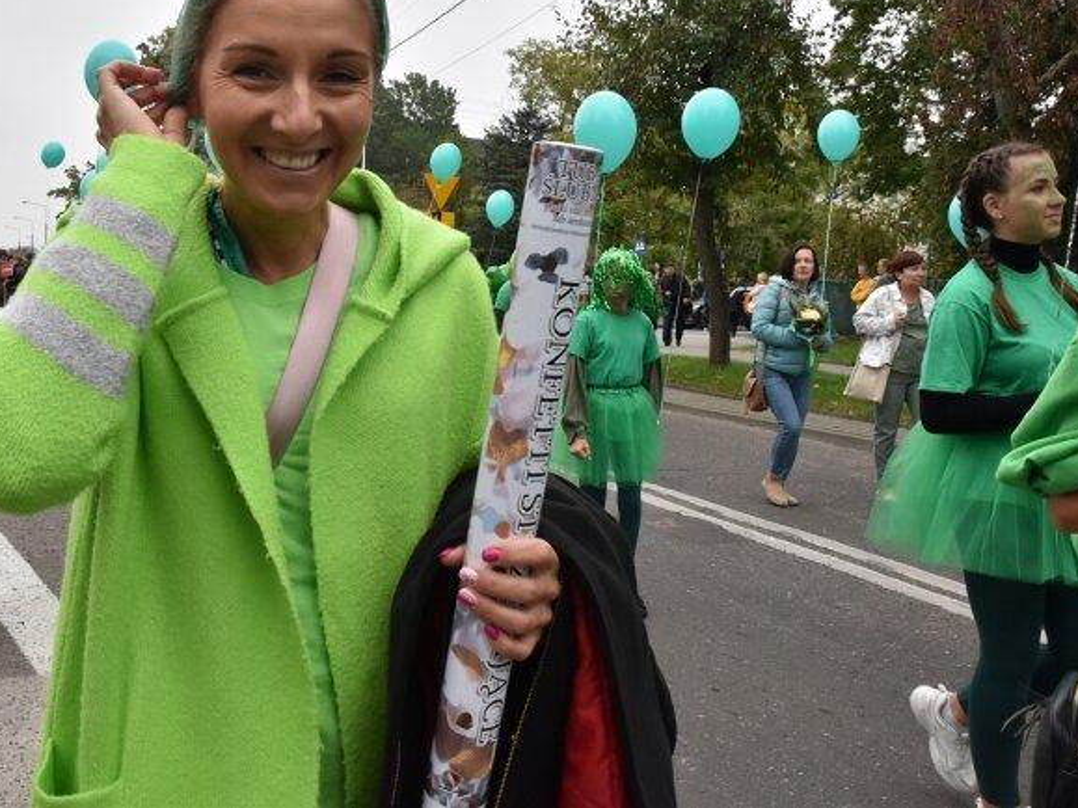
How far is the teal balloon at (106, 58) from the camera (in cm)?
267.0
